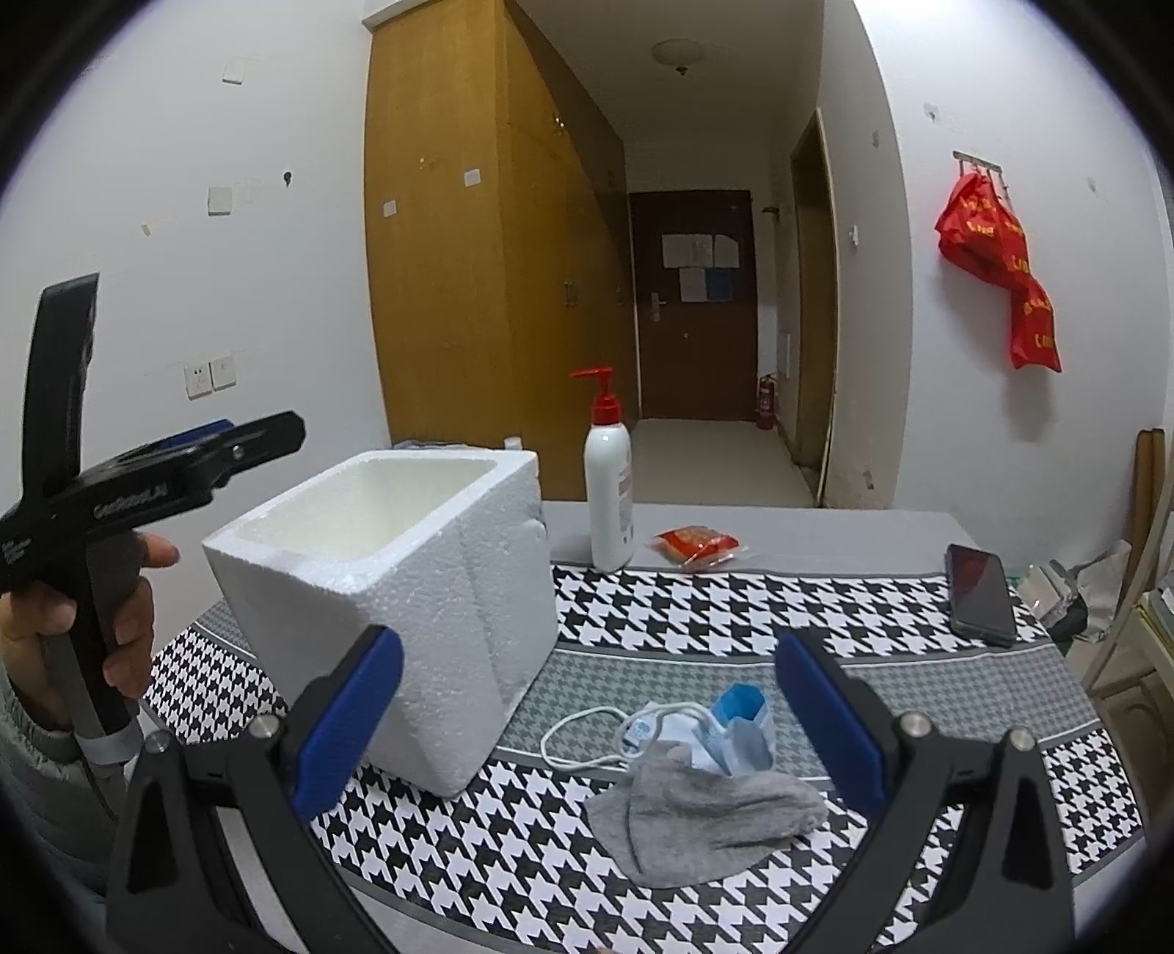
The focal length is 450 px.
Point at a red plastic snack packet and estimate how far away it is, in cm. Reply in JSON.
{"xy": [695, 548], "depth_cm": 44.5}
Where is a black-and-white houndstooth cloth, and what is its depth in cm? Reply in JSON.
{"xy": [507, 859], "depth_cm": 18.8}
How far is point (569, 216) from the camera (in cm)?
188.6
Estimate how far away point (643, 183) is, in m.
3.14
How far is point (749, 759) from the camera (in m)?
0.19
